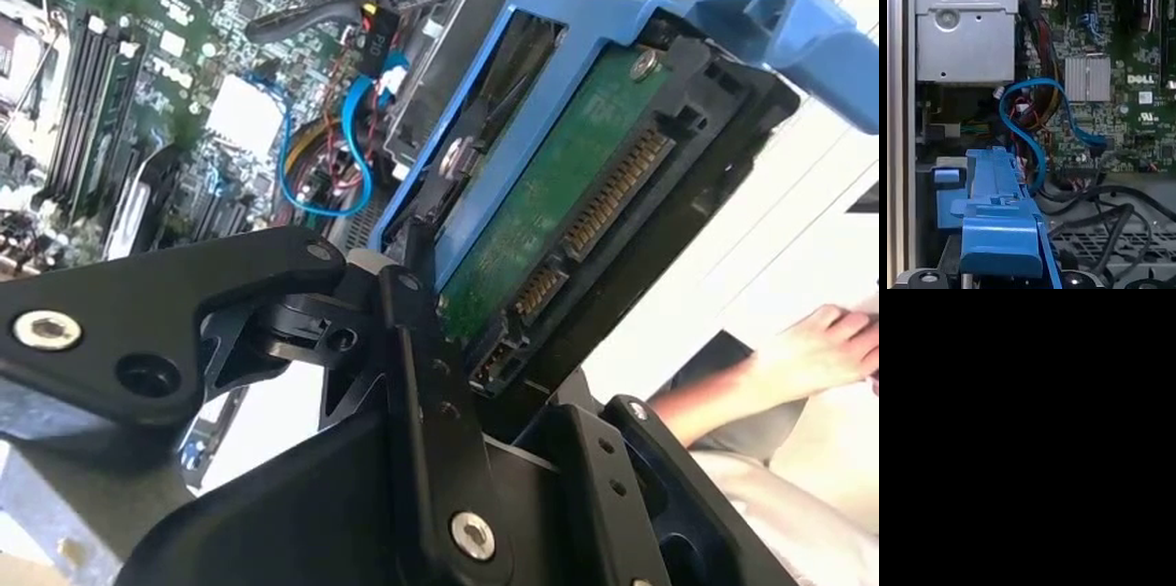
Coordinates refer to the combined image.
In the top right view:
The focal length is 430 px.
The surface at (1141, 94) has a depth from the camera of 438 millimetres.
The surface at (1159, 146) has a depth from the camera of 450 millimetres.
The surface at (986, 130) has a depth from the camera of 360 millimetres.
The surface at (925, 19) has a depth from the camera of 259 millimetres.
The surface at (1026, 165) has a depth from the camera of 377 millimetres.
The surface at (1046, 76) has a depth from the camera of 354 millimetres.
